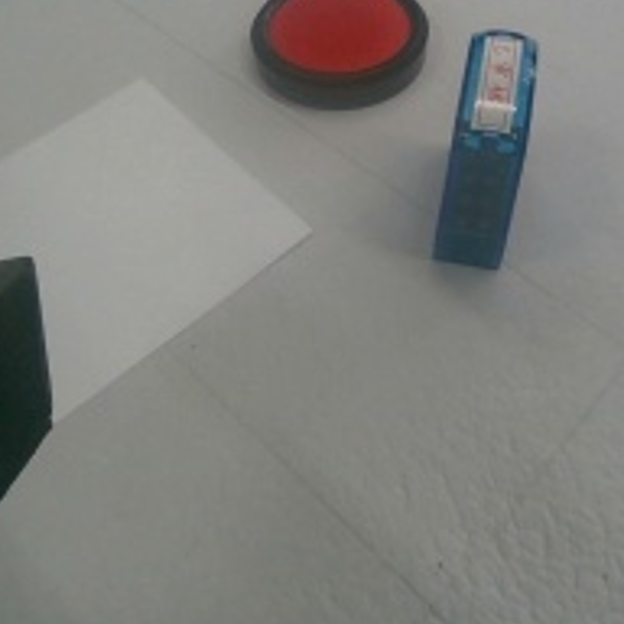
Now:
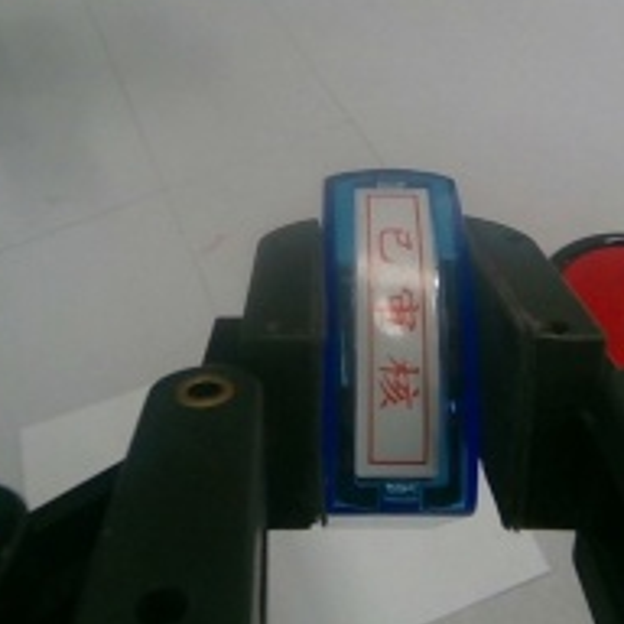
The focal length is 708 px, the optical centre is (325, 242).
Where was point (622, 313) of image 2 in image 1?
[327, 33]
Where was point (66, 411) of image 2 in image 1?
out of view
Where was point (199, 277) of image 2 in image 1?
out of view
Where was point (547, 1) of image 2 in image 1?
out of view
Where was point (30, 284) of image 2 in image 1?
out of view
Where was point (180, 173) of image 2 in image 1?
out of view
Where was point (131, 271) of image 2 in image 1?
out of view
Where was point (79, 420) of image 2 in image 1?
out of view
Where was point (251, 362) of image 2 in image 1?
on the gripper
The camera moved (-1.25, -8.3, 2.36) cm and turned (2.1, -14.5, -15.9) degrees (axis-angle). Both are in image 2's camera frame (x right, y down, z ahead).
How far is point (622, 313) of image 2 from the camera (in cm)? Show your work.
Match in image 1: (327, 33)
Lens distortion: small
Without the rotation = (327, 33) rotated by (-2.1, 14.5, 15.9) degrees = (564, 86)
Shift in y = 86 − 313 = -227 px
Pixels from centre = 86 − 242 = -156 px
Depth = (focal length × move down − pixels from centre × move ahead) / shift = (708 × (-8.3) − (-156) × 2.36) / (-227) = (-5876.4 − (-368.16)) / (-227) = -5508.24 / (-227) = 24.3 cm
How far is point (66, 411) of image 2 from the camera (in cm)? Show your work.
Match in image 1: out of view, so can't triangulate
Depth by eye ≈ 25.3 cm
